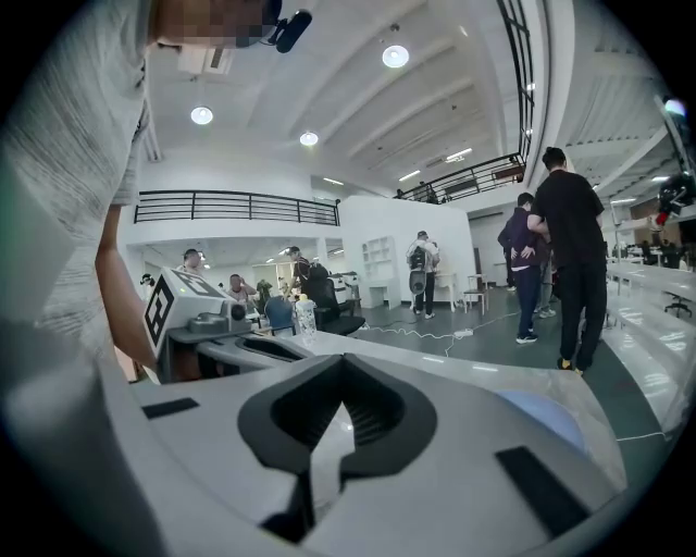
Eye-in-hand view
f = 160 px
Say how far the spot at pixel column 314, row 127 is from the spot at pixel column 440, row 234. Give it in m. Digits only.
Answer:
5.42
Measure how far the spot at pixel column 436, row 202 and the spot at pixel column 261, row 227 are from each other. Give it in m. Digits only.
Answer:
5.52
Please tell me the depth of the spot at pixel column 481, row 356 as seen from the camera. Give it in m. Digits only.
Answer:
1.36
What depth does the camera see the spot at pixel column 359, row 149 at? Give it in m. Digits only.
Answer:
5.77
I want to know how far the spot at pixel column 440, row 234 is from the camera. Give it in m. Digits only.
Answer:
3.39
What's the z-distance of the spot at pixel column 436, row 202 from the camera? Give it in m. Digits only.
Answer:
4.86
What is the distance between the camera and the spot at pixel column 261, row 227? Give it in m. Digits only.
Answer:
4.10
